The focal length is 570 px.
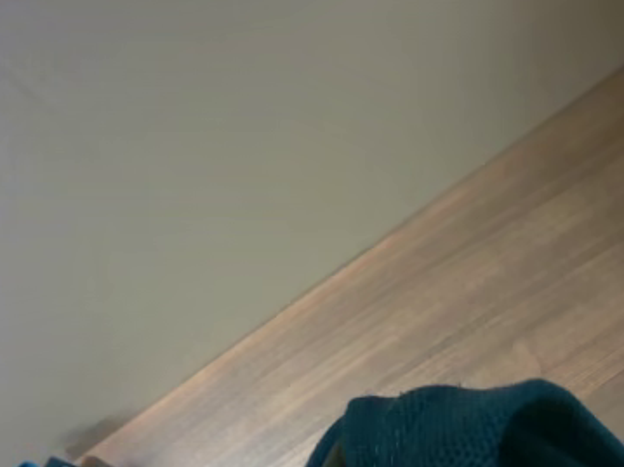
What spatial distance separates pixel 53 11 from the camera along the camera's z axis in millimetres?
571

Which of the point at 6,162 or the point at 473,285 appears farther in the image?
the point at 473,285

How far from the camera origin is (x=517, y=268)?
2.296ft

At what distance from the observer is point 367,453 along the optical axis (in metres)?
0.08

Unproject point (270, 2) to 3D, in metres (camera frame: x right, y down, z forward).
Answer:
(-0.041, -0.244, 0.616)

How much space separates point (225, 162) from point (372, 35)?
236 millimetres

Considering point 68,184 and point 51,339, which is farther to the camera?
point 51,339

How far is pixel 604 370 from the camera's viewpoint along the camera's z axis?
0.56m

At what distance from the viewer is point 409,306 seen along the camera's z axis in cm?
76.8

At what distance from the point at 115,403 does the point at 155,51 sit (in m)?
0.58

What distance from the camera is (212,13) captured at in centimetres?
61.0

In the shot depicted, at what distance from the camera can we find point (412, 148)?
2.576 ft

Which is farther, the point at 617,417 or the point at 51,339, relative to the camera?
the point at 51,339

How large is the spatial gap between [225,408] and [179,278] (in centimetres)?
21.2

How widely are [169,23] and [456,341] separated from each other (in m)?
0.48

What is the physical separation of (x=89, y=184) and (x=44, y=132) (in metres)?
0.08

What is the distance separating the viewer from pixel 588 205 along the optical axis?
2.260 ft

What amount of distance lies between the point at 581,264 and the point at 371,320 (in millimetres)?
296

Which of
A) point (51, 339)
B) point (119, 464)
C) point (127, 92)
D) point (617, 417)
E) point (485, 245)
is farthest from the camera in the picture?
point (119, 464)

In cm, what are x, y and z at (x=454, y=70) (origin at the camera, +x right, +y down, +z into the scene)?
(18.7, -21.4, 72.5)

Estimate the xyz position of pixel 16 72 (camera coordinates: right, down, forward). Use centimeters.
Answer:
(-28.2, -15.6, 59.8)

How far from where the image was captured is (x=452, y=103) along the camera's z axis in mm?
756

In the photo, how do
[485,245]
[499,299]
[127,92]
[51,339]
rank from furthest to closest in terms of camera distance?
1. [51,339]
2. [485,245]
3. [499,299]
4. [127,92]
